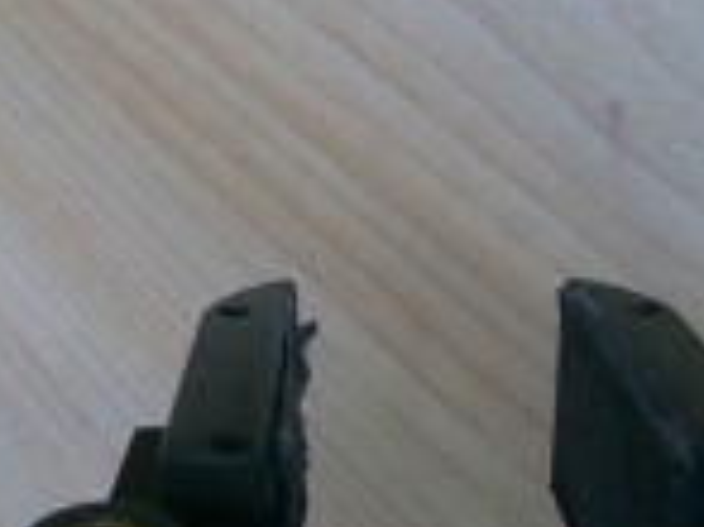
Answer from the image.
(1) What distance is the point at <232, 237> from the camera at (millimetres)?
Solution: It's 152 mm away.
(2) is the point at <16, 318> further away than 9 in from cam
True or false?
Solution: false
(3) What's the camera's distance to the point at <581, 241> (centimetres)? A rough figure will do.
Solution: Roughly 15 cm from the viewpoint.
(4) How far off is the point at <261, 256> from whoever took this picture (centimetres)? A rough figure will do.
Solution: 15 cm.
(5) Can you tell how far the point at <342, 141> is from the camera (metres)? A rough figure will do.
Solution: Maybe 0.15 m.
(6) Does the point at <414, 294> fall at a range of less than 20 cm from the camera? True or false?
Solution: true
